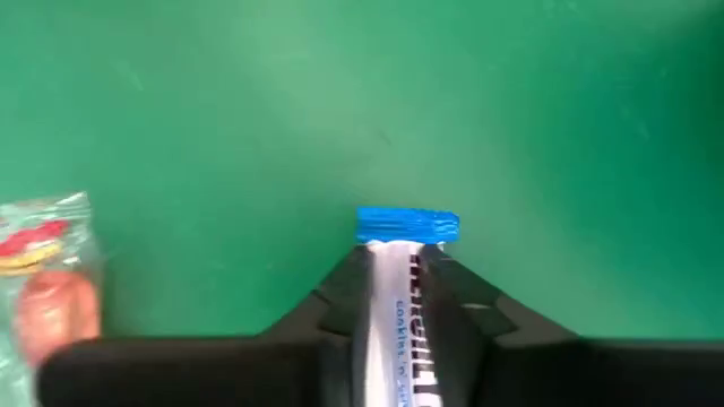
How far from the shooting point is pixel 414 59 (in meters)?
0.129

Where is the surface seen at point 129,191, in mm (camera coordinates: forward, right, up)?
(121, -76, 3)

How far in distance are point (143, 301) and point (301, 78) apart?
9.0 cm

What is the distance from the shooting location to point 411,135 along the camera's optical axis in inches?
4.97

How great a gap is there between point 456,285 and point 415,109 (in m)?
0.071

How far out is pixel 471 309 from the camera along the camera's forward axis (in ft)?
0.223

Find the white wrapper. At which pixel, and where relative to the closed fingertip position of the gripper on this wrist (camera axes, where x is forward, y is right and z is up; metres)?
(404, 306), offset (-0.009, 0.001, -0.010)

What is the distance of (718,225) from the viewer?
128 mm

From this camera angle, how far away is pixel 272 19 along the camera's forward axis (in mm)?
128

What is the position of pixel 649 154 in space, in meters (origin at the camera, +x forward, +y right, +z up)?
(0.129, 0.103, 0.016)

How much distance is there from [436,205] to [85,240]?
108 millimetres

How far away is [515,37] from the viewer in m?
0.131

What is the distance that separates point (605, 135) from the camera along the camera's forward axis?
12.9 cm

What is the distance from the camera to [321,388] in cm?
3.7

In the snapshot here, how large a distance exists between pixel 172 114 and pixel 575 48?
0.471 ft
